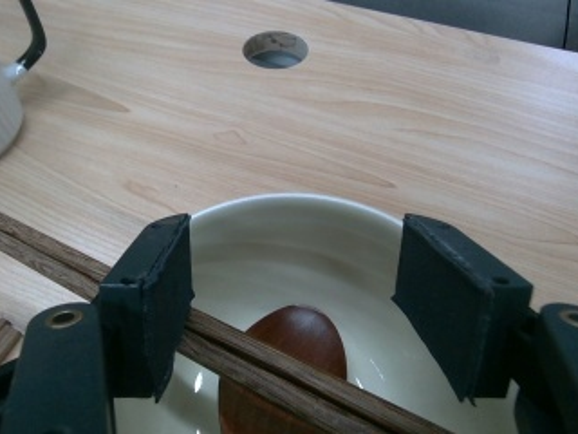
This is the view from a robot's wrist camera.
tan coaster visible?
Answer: no
distance camera the spot at pixel [479, 176]
Answer: about 23.3 cm
Would you say the bowl @ [288, 205] lies more than 30 cm from where the camera is?
Answer: no
Point to a dark wooden spoon.
Answer: [288, 340]
